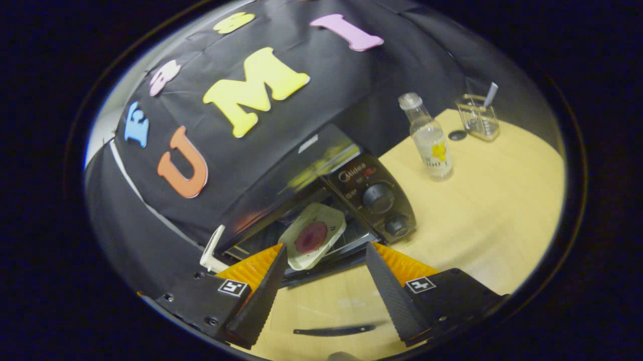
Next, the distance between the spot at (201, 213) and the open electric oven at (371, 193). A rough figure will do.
Around 75 cm.
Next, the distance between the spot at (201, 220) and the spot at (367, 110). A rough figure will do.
Around 86 cm.
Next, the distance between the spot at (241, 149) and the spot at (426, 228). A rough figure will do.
Around 56 cm.
